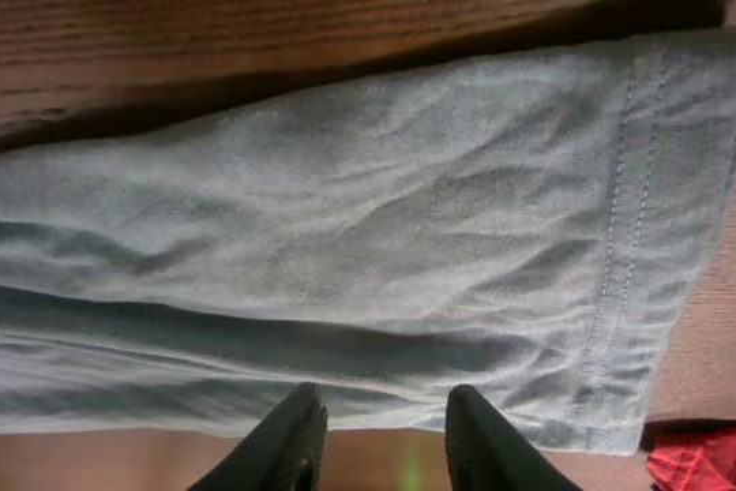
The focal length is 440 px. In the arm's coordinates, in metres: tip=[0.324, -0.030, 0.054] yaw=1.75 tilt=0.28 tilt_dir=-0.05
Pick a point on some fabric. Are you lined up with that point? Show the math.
Fabric: at (394, 236)
Going straight down, the gripper lands at: (395, 243)
Offset right in the picture ≈ -0.001 m
Offset up in the picture ≈ 0.002 m
Picture right, in the arm's axes = (cos(yaw), sin(yaw)) = (cos(1.75), sin(1.75)) = (-0.178, 0.984)
Picture up, in the arm's axes = (-sin(yaw), cos(yaw)) = (-0.984, -0.178)
Move = offset right × picture right + offset up × picture up = -0.001 × (-0.178, 0.984) + 0.002 × (-0.984, -0.178) = (-0.002, -0.001) m
Target = tip + move = (0.324, -0.030) + (-0.002, -0.001) = (0.322, -0.031) m
Distance to move = √((-0.002)² + (-0.001)²) = 0.002 m
Lined up (within 0.02 m)? 0.002 < 0.02, so yes
